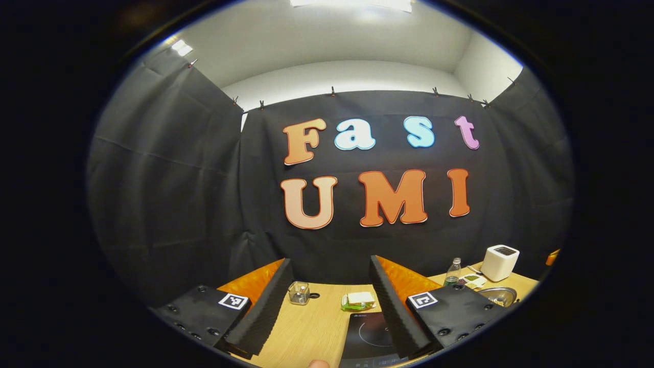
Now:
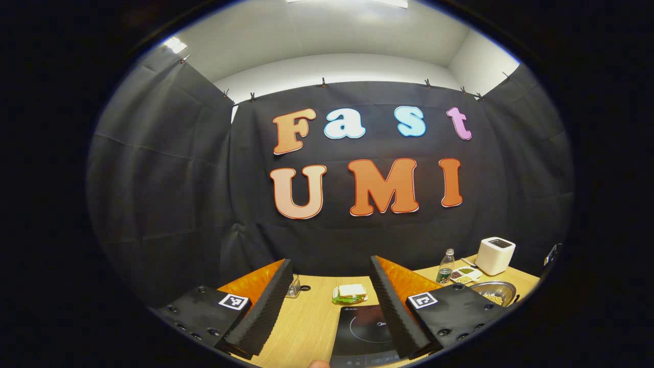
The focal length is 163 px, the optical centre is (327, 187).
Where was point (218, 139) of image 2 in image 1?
[228, 148]
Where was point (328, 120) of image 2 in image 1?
[338, 131]
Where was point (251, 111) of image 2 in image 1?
[260, 119]
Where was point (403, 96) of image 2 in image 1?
[412, 106]
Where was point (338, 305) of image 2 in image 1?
[347, 312]
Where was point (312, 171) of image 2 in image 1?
[323, 183]
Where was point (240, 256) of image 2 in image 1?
[250, 264]
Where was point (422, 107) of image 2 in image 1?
[430, 116]
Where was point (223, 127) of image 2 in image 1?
[232, 135]
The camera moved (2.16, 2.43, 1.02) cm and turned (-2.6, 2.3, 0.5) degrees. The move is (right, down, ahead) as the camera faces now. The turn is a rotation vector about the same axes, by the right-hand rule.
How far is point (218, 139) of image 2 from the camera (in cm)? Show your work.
Match in image 1: (228, 148)
Lens distortion: too large to triangulate
Depth by eye: about 72.6 cm
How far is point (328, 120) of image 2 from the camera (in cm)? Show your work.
Match in image 1: (338, 131)
Lens distortion: too large to triangulate
Depth by eye: about 84.6 cm
